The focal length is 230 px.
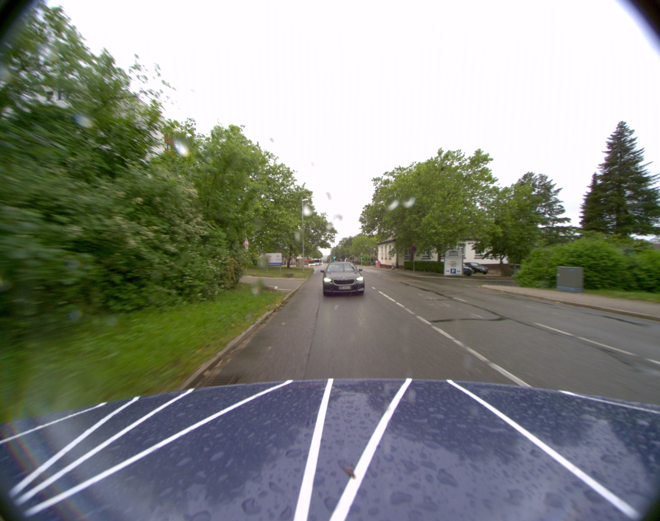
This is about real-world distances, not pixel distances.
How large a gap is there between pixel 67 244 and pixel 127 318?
2164 millimetres

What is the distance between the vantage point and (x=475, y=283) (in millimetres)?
17275

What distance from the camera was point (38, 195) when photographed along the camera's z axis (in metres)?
3.95

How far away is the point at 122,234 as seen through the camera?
14.9 ft

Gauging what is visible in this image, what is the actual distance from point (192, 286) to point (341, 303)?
502 cm

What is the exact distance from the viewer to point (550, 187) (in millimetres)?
38397

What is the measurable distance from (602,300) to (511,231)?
41.9 feet

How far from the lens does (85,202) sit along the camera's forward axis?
15.7 feet

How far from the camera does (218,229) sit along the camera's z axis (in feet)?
32.5

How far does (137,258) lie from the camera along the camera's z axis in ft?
16.5

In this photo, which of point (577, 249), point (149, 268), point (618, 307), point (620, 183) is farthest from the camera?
point (620, 183)

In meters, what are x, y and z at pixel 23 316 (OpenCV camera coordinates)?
(-4.61, 0.80, 3.47)

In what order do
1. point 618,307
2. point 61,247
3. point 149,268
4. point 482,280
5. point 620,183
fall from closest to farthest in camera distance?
point 61,247
point 149,268
point 618,307
point 482,280
point 620,183

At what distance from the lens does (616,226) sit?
28.2 meters

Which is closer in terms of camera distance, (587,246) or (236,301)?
(236,301)

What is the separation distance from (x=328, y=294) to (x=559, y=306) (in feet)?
28.5

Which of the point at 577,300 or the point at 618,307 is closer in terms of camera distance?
the point at 618,307

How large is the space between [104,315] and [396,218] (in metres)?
23.5

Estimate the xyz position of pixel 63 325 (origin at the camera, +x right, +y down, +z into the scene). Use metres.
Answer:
(-4.53, 1.05, 3.92)

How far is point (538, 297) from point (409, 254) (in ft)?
99.9

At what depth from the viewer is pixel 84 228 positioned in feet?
14.4

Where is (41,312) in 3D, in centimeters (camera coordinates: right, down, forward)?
(-450, 76, 361)
